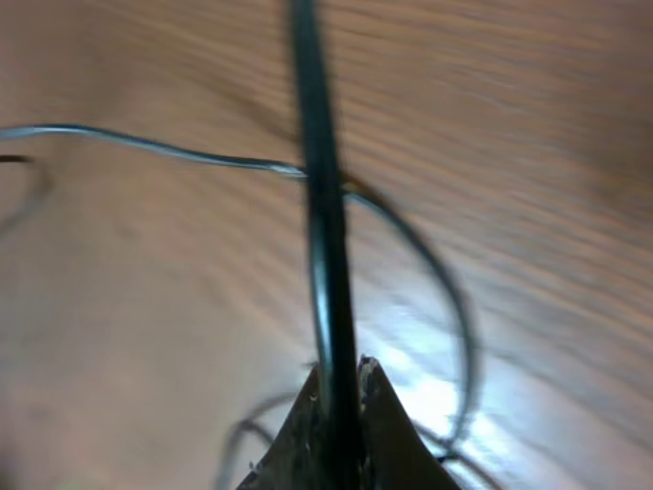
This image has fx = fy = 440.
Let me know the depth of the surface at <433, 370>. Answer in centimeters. approximately 18.4 centimeters
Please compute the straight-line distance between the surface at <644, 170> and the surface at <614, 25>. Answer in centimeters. approximately 4.8 centimeters
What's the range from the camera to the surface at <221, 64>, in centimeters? approximately 23.2 centimeters
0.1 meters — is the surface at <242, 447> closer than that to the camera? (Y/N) N
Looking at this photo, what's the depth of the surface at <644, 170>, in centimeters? approximately 13.7 centimeters
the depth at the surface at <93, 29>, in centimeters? approximately 29.2 centimeters
